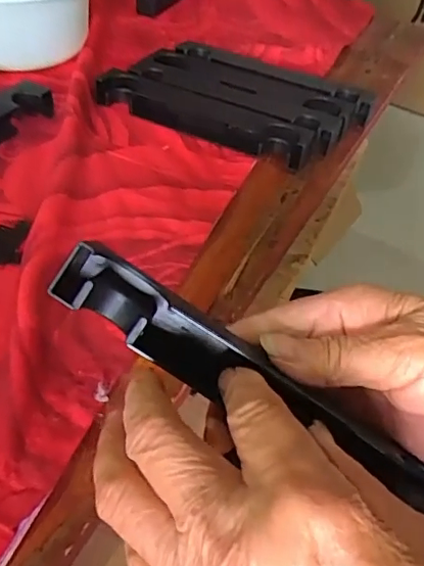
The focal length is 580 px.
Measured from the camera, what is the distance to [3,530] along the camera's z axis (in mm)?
253

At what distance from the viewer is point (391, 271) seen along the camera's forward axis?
3.968 ft

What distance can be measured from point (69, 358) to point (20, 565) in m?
0.11

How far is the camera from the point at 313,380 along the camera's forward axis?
0.23 m

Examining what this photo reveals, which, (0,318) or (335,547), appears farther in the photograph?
(0,318)

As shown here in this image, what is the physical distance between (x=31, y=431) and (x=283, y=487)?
0.581 feet

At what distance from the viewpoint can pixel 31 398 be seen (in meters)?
0.30

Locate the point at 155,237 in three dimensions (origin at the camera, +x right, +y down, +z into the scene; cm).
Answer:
(-4.0, -3.2, 40.8)

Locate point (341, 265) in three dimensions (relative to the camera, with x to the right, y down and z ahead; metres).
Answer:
(0.265, -0.035, 1.187)

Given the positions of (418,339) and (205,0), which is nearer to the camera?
(418,339)

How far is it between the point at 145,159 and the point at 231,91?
106 millimetres

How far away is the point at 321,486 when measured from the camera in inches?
6.06

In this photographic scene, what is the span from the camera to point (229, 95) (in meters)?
0.51

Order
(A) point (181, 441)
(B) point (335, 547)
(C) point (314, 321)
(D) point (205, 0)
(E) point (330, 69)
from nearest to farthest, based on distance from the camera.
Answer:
(B) point (335, 547)
(A) point (181, 441)
(C) point (314, 321)
(E) point (330, 69)
(D) point (205, 0)

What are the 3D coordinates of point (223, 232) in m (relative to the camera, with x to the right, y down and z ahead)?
(0.008, -0.036, 0.417)

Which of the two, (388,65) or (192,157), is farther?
(388,65)

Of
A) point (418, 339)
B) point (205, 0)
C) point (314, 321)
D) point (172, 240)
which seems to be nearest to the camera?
point (418, 339)

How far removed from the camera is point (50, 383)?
31.4 cm

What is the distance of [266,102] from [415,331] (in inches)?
13.21

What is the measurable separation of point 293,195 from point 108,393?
23.1cm

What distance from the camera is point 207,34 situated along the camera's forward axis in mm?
661

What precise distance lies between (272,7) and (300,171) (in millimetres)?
324

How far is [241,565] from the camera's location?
0.15m
